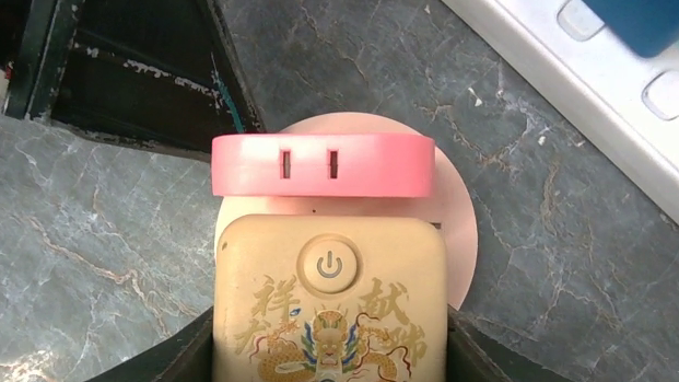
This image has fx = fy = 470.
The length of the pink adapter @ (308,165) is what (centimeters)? 6 cm or so.
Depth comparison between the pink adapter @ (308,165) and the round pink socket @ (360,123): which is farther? The round pink socket.
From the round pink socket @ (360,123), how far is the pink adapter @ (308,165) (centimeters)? Looks like 8 cm.
